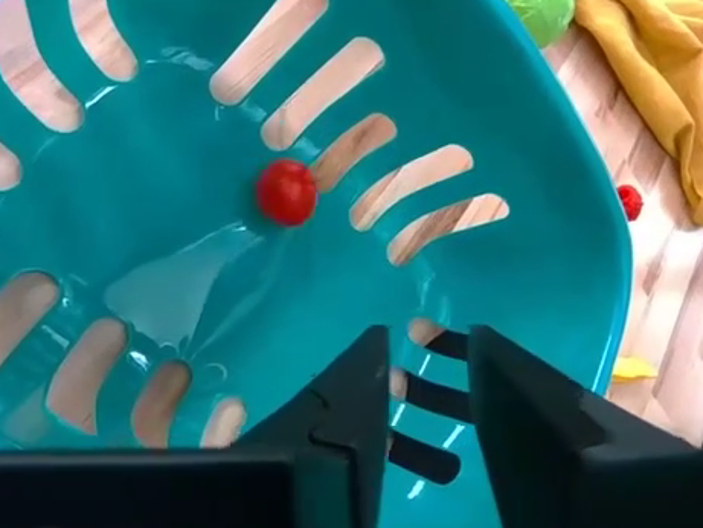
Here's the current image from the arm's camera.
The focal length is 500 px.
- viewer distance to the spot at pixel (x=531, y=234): 20.0 cm
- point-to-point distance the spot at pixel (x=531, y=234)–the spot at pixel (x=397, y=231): 6.4 cm
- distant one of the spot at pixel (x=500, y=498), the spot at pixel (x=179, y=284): The spot at pixel (x=179, y=284)
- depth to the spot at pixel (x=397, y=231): 23.7 cm
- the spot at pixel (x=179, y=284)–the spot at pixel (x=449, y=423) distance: 12.3 cm
